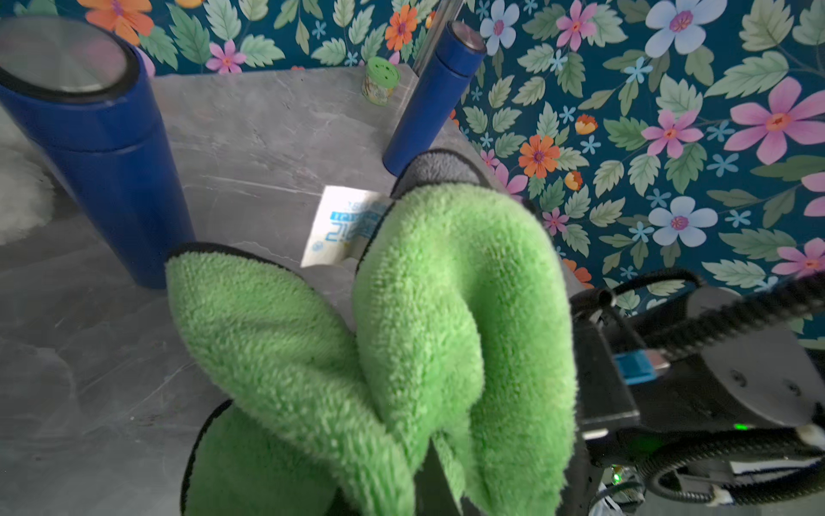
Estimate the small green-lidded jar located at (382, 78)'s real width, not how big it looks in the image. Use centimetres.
6.6
